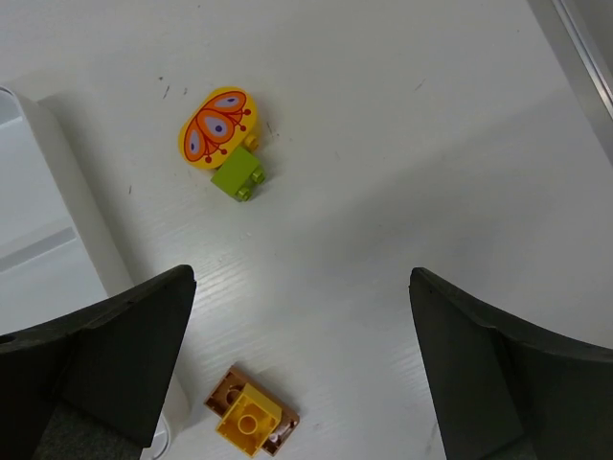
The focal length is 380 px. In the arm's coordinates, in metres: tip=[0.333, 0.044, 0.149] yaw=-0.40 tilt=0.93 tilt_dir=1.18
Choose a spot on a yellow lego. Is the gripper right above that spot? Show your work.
Yellow lego: pixel (252, 417)
Spot straight below the gripper: (309, 264)
Offset right in the image ≈ -0.036 m
Offset up in the image ≈ -0.102 m
Image right, in the arm's axes = (cos(yaw), sin(yaw)) = (cos(-0.40), sin(-0.40)) = (0.921, -0.389)
Image up, in the arm's axes = (-sin(yaw), cos(yaw)) = (0.389, 0.921)
Move = offset right × image right + offset up × image up = -0.036 × (0.921, -0.389) + (-0.102) × (0.389, 0.921) = (-0.073, -0.080) m
Target = tip + move = (0.333, 0.044) + (-0.073, -0.080) = (0.260, -0.036) m
Distance to move = √((-0.073)² + (-0.080)²) = 0.108 m
Lined up (within 0.02 m)? 0.108 ≥ 0.02, so no
